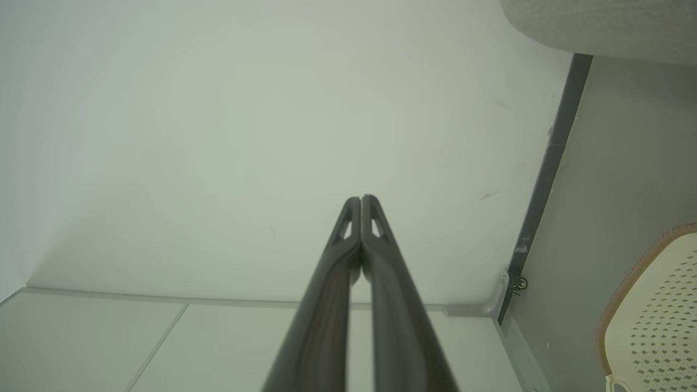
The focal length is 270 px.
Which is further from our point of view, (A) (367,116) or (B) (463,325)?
(B) (463,325)

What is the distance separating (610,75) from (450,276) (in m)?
0.735

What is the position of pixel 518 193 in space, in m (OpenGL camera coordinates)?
(0.521, 0.005, -0.809)

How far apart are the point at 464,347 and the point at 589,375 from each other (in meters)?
0.348

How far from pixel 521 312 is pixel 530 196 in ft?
1.453

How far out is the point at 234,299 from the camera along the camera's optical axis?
3.565 ft

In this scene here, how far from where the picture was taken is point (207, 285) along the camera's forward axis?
105.6cm

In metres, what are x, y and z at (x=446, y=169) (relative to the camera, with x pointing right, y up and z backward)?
(0.291, 0.075, -0.781)

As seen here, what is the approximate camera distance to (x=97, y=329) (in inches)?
37.48

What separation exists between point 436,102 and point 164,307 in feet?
4.010

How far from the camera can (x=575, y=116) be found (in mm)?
676

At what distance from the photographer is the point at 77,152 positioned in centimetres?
78.5

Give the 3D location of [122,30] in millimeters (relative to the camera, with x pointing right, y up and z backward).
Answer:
(-540, 397, -621)

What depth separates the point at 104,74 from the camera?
2.213 ft

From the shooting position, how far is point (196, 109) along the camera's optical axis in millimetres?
716

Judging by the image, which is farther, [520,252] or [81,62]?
[520,252]

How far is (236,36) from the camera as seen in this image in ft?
2.055

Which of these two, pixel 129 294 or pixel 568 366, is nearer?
pixel 568 366

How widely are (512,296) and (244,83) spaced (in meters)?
1.154

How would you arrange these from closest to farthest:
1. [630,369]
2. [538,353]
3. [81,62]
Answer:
[630,369], [81,62], [538,353]

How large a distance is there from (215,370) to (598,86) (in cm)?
131.8

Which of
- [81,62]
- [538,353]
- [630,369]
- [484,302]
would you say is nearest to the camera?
[630,369]

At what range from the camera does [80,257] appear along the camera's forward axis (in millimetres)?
1017
